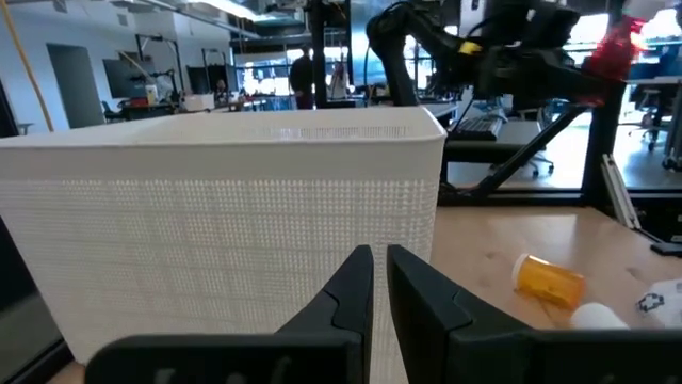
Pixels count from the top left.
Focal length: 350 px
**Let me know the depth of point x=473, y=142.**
about 108.6 cm

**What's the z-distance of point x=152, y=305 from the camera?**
about 28.6 cm

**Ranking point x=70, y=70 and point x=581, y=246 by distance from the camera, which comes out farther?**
point x=70, y=70

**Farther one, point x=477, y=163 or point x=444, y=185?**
point x=477, y=163

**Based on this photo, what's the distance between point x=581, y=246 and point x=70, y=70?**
about 499.7 cm

